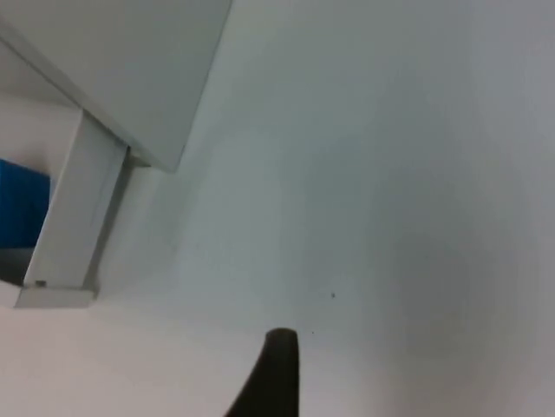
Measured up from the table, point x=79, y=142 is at 8.7cm.
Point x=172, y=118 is 3.6cm above the table.
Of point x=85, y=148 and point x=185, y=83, point x=185, y=83 is lower.
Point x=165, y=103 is 5.2cm above the table.
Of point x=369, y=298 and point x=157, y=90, point x=369, y=298 is lower.
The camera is 34.8cm above the table.
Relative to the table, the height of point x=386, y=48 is 0.0cm.
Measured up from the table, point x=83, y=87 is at 13.1cm.
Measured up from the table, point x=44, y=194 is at 2.9cm.
